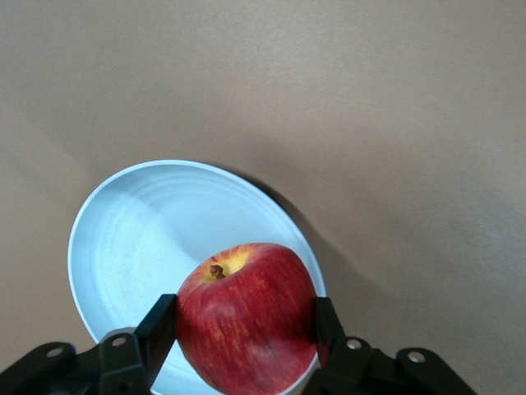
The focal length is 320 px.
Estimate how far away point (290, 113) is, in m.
0.20
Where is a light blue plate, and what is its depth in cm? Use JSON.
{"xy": [161, 216], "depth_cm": 23.9}
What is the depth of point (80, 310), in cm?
25.0
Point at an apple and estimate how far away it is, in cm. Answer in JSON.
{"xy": [245, 316], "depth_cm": 12.4}
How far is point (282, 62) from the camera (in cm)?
19.7
